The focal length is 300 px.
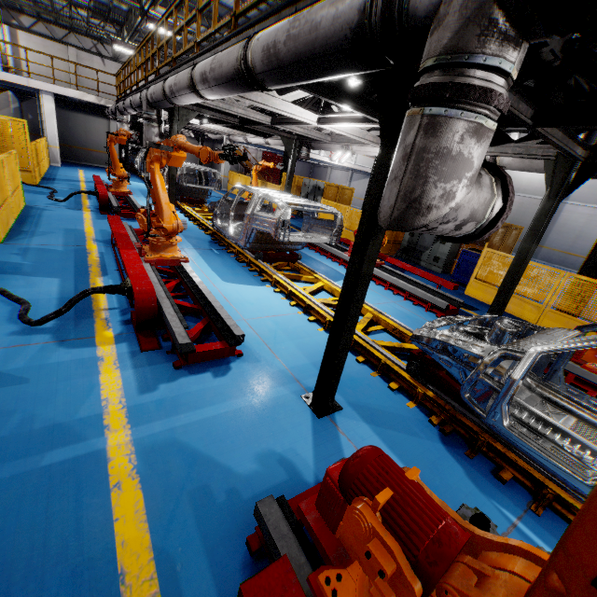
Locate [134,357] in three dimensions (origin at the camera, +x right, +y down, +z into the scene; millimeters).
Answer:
(-2007, 726, 3660)

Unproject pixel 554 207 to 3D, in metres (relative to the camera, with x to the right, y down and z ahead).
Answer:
(4.00, -1.42, 4.66)

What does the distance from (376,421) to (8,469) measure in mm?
3323

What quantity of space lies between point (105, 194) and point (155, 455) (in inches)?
398

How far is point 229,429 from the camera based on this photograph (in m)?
2.97

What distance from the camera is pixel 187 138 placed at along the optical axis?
24141mm

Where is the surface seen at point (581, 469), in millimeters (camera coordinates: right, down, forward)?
(2784, 1683, 2936)

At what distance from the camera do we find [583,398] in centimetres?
375

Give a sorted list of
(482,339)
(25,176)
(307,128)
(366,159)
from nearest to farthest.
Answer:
(482,339)
(307,128)
(25,176)
(366,159)

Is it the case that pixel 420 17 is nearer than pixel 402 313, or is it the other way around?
pixel 420 17

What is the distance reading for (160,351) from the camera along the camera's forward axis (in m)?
3.87

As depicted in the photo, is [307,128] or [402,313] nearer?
[402,313]

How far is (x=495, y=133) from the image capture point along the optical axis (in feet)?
17.5

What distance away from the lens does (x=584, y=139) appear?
14.4ft

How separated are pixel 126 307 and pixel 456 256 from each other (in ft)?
36.8

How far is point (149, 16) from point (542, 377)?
21414mm

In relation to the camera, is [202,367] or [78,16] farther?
[78,16]

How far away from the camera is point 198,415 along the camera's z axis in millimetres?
3049

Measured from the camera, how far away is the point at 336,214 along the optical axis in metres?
6.86

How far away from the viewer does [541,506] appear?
283cm

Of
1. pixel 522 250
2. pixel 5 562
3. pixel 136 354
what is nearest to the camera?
pixel 5 562

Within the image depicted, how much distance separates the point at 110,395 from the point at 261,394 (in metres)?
1.56

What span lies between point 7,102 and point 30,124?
1745mm
